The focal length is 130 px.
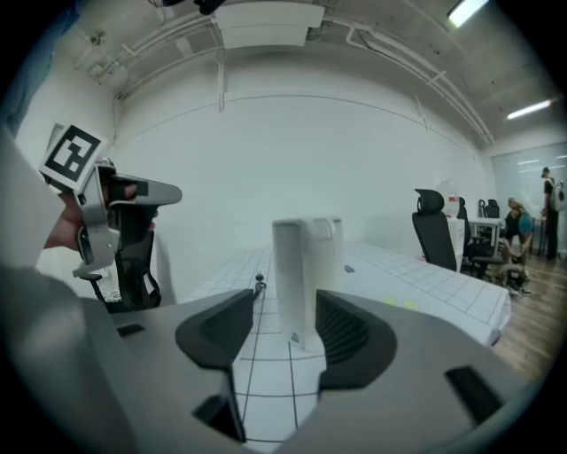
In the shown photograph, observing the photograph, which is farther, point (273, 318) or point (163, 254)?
point (163, 254)

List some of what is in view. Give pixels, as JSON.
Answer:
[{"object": "kettle", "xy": [306, 279]}]

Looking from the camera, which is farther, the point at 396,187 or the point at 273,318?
the point at 396,187

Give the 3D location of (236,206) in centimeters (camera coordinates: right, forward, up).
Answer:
(-35.2, 96.0, 14.7)

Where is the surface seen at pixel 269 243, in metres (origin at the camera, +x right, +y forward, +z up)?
(-0.101, 0.994, -0.133)

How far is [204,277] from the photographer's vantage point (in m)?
0.99

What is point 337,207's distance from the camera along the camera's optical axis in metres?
1.00

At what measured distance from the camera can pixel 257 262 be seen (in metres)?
0.71

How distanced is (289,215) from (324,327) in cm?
90.9

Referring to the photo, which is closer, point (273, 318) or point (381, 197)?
point (273, 318)

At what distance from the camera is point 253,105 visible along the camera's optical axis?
892 millimetres

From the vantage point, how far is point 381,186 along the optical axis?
1.01 metres

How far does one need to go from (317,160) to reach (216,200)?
84.3 centimetres

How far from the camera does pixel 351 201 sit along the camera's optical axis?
3.297 feet

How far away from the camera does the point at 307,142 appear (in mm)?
946

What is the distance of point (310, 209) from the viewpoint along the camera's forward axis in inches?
39.04

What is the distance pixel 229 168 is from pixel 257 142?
297 millimetres

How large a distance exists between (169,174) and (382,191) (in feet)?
6.15
